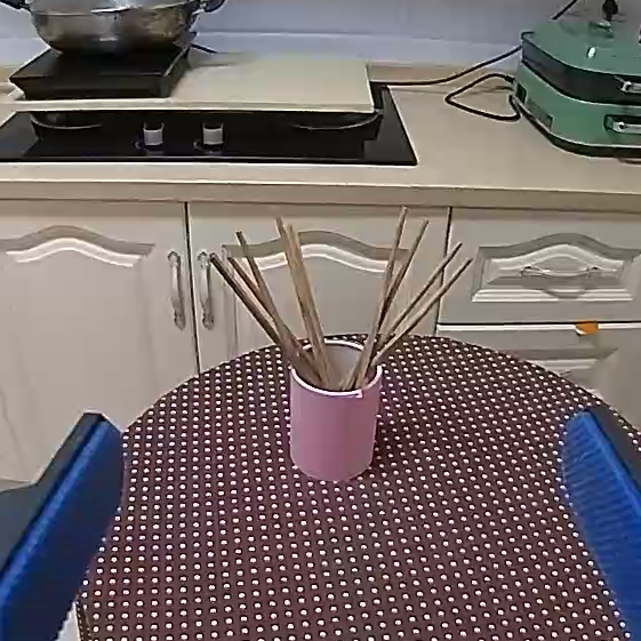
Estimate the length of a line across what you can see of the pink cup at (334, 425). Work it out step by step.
Actual size ≈ 7.7 cm
Edges: (289, 425), (376, 425)
Apparent size = 376 − 289 = 87 px
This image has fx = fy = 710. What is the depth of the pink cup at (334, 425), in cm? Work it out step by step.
Distance from the camera = focal length × actual size ÷ apparent size = 710 × 7.7 ÷ 87 = 62.8 cm
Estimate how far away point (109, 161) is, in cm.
105.3
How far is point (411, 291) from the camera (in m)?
1.119
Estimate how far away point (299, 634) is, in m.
0.471
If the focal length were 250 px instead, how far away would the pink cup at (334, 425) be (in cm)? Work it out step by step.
Distance from the camera = focal length × actual size ÷ apparent size = 250 × 7.7 ÷ 87 = 22.1 cm
